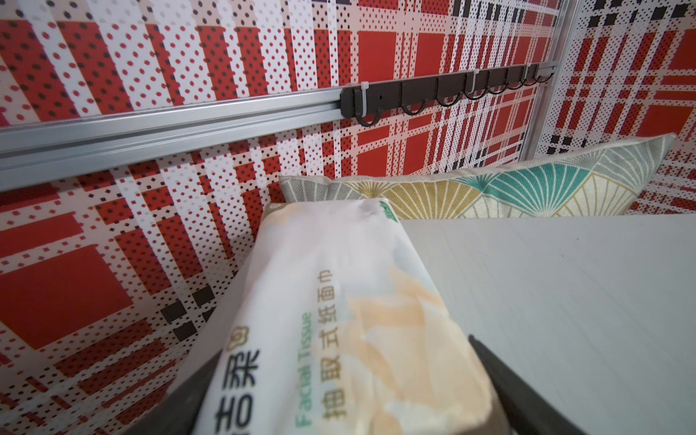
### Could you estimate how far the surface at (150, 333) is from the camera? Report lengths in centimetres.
about 26.2 cm

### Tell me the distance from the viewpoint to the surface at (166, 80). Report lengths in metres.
about 0.194 m

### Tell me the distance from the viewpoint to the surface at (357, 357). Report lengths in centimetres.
about 7.1 cm

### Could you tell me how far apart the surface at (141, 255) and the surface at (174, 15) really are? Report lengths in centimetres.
about 19.3 cm

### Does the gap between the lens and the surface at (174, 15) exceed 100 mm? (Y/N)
Y

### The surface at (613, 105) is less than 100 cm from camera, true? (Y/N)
Y

